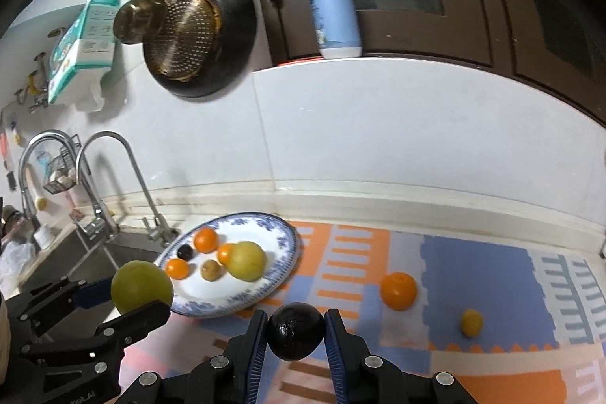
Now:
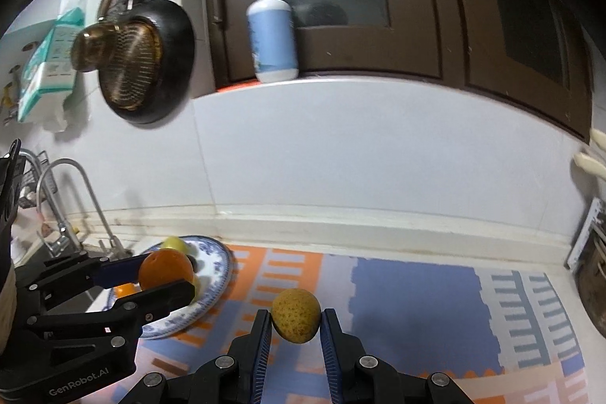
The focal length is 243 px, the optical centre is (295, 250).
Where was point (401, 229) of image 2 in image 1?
[463, 209]
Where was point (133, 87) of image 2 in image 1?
[187, 57]
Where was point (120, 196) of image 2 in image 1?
[164, 175]
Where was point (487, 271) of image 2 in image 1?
[537, 253]
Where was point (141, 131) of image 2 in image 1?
[193, 105]
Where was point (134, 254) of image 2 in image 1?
[181, 233]
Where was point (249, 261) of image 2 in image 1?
[315, 237]
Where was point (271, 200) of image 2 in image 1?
[336, 175]
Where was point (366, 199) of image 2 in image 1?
[430, 177]
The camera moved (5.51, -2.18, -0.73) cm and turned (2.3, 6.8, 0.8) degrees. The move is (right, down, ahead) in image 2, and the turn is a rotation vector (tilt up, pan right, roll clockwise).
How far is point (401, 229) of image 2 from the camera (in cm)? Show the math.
Same point in image 1: (463, 209)
Lens distortion: too large to triangulate
Depth ≈ 33.2 cm
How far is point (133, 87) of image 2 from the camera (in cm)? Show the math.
Same point in image 1: (187, 57)
Lens distortion: too large to triangulate
Depth ≈ 24.0 cm
